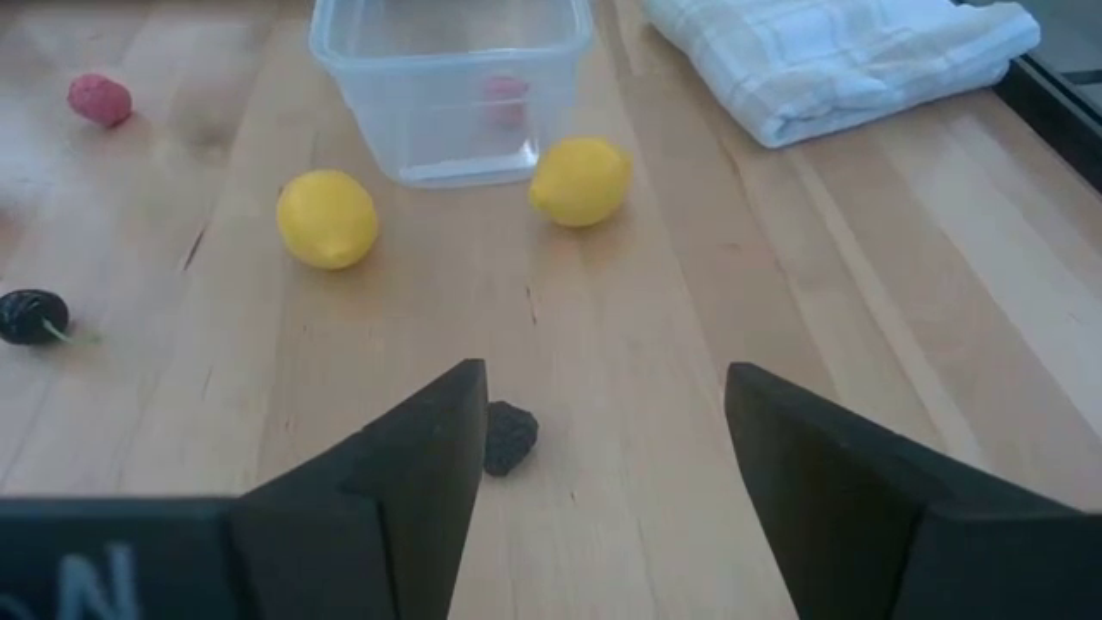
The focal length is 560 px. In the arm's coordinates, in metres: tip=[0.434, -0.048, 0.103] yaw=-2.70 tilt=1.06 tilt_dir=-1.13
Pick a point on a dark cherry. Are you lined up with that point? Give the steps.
Dark cherry: at (31, 317)
Where the gripper would land if it went straight down: (583, 569)
Gap right in the picture ≈ -0.231 m
Gap up in the picture ≈ 0.092 m
Picture right, in the arm's axes = (cos(yaw), sin(yaw)) = (cos(-2.70), sin(-2.70)) = (-0.904, -0.427)
Picture up, in the arm's axes = (-sin(yaw), cos(yaw)) = (0.427, -0.904)
Move = gap right × picture right + gap up × picture up = -0.231 × (-0.904, -0.427) + 0.092 × (0.427, -0.904) = (0.248, 0.015) m
Goal = tip + move = (0.434, -0.048) + (0.248, 0.015) = (0.682, -0.033) m
Length of the move = √(0.248² + 0.015²) = 0.248 m
Lined up (within 0.02 m)? 0.248 ≥ 0.02, so no
